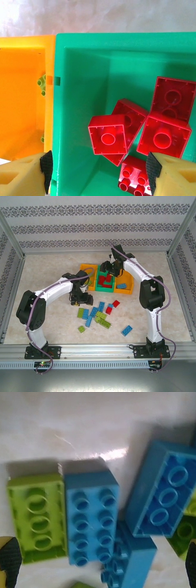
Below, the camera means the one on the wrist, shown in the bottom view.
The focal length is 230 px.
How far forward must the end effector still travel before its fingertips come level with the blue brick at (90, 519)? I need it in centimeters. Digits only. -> 4.7
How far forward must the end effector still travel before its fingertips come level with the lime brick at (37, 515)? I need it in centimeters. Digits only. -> 4.6
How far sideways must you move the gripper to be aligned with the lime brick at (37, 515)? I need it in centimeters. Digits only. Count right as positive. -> -4.1
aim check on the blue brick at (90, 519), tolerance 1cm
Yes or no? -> No
